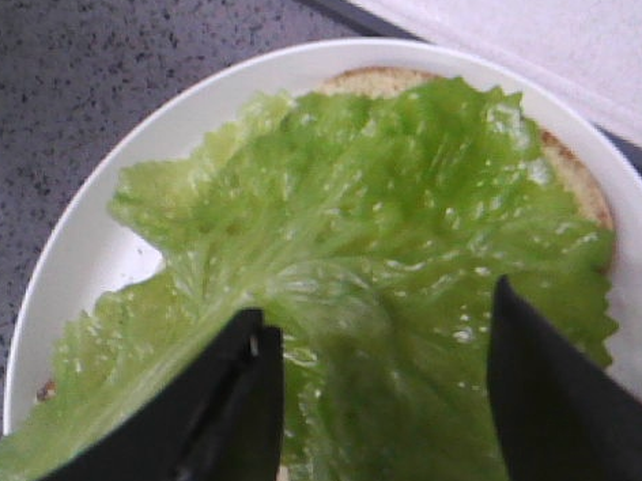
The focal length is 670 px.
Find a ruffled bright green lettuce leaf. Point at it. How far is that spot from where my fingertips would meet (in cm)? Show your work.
Where the fingertips would meet: at (385, 353), depth ≈ 11.7 cm
Ruffled bright green lettuce leaf: at (365, 219), depth ≈ 16.8 cm
Forward = object depth − fingertip depth = 16.8 − 11.7 = 5.1 cm
Right of the fingertips ≈ -0.4 cm
Down from the fingertips ≈ -2.0 cm
Distance = √(forward² + right² + down²) = √(5.1² + (-0.4)² + (-2.0)²) = 5.5 cm
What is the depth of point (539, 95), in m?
0.191
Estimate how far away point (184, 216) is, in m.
0.183
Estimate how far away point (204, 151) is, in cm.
19.8
